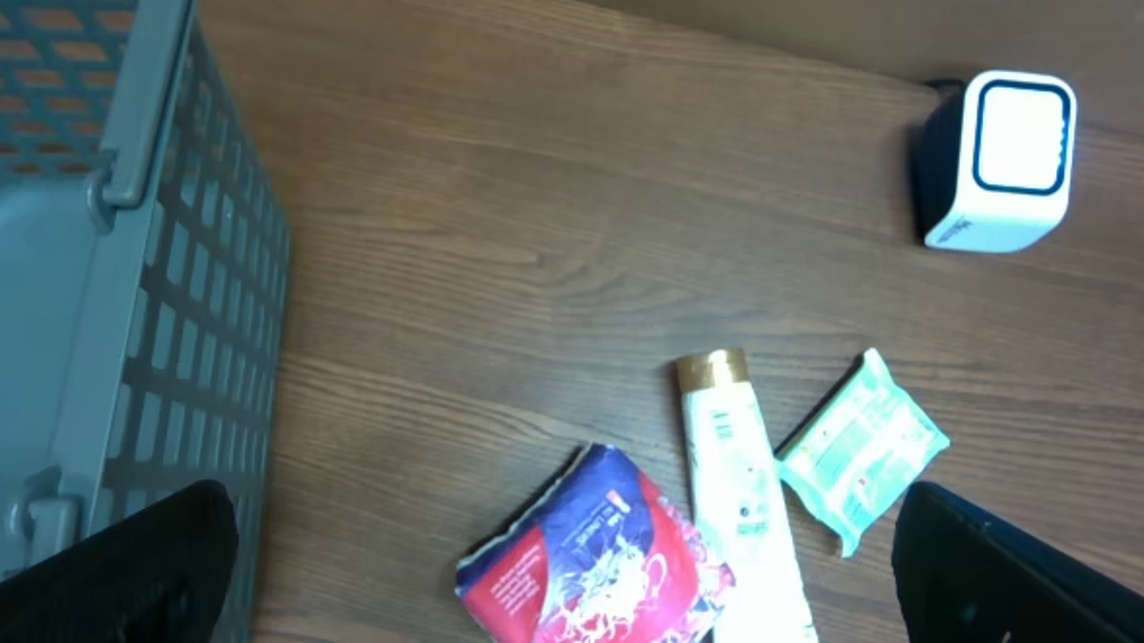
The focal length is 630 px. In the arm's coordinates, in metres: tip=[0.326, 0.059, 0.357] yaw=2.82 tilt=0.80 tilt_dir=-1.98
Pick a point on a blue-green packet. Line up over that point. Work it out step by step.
Blue-green packet: at (859, 451)
Where the gripper would land: (505, 516)
Error right in the picture: about 0.250 m
Error up in the picture: about 0.045 m
Picture right, in the arm's axes = (cos(yaw), sin(yaw)) = (cos(2.82), sin(2.82)) = (-0.949, 0.316)
Picture up, in the arm's axes = (-sin(yaw), cos(yaw)) = (-0.316, -0.949)
Move = error right * picture right + error up * picture up = 0.250 * (-0.949, 0.316) + 0.045 * (-0.316, -0.949) = (-0.251, 0.036) m
New position = tip + move = (0.326, 0.059) + (-0.251, 0.036) = (0.075, 0.095) m
Distance to move = sqrt((-0.251)^2 + 0.036^2) = 0.254 m
Lined up to begin with (within 0.02 m)? 0.254 >= 0.02, so no
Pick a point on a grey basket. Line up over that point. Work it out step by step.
Grey basket: at (109, 228)
Where the gripper would land: (505, 516)
Error right in the picture: about -0.138 m
Error up in the picture: about 0.089 m
Picture right, in the arm's axes = (cos(yaw), sin(yaw)) = (cos(2.82), sin(2.82)) = (-0.949, 0.316)
Picture up, in the arm's axes = (-sin(yaw), cos(yaw)) = (-0.316, -0.949)
Move = error right * picture right + error up * picture up = -0.138 * (-0.949, 0.316) + 0.089 * (-0.316, -0.949) = (0.103, -0.128) m
New position = tip + move = (0.326, 0.059) + (0.103, -0.128) = (0.429, -0.069) m
Distance to move = sqrt(0.103^2 + (-0.128)^2) = 0.164 m
Lined up to begin with (within 0.02 m)? 0.164 >= 0.02, so no
